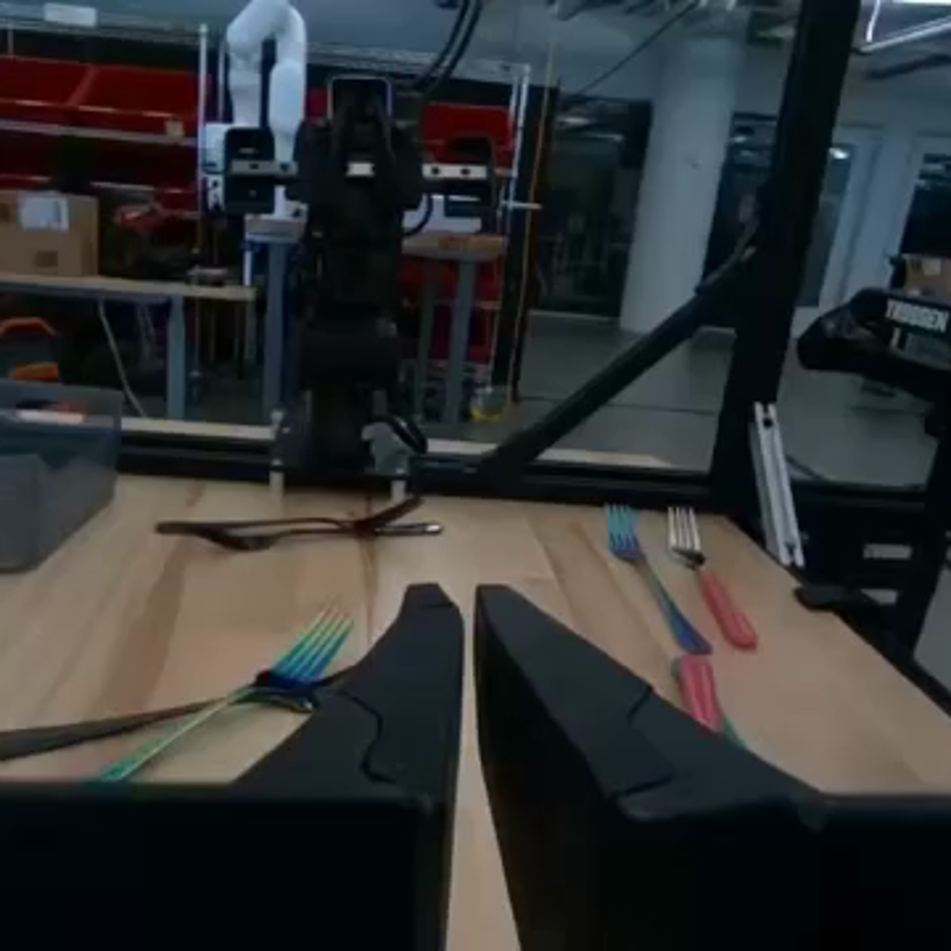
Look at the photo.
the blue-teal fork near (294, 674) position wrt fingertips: Left by 6.8 centimeters, down by 19.3 centimeters and forward by 29.4 centimeters.
